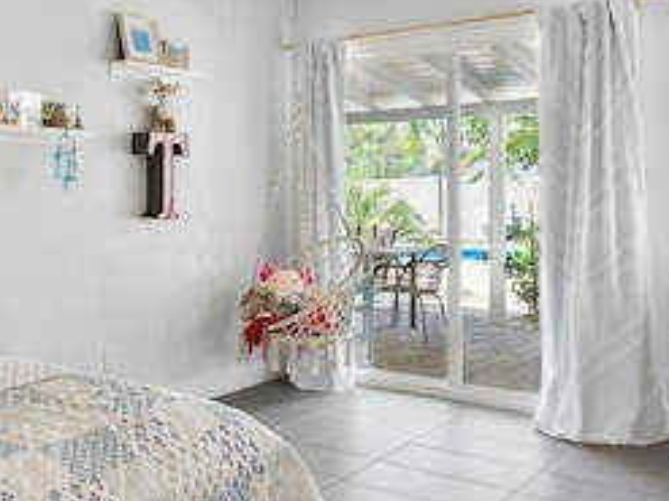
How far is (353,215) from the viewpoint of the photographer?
18.1ft

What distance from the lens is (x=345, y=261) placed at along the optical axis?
17.7 feet

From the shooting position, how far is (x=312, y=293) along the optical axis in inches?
183

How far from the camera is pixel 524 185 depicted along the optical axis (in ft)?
16.7

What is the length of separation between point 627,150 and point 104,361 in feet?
9.46

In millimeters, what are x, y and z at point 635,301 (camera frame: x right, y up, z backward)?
(1478, -244, -4409)

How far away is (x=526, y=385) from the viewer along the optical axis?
512cm

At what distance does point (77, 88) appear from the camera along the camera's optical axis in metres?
3.99

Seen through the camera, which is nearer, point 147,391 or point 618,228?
point 147,391

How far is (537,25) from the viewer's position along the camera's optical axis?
15.4 ft

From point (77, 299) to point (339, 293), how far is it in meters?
1.41

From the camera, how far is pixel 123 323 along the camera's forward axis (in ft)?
14.2

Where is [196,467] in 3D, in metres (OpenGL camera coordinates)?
(-0.44, -0.67, -2.58)

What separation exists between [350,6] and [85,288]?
8.45 feet

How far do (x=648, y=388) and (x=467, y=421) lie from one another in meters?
0.95

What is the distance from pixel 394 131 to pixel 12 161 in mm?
2586

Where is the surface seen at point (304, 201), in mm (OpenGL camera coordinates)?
(-222, 330, -5438)

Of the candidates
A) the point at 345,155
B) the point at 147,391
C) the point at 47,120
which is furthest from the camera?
the point at 345,155

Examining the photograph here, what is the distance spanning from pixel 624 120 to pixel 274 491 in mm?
2706

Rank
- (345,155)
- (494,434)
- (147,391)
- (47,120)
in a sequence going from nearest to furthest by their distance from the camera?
(147,391)
(47,120)
(494,434)
(345,155)

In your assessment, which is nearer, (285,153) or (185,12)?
(185,12)

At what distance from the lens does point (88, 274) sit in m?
4.11

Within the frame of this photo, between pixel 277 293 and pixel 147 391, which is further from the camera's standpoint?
pixel 277 293
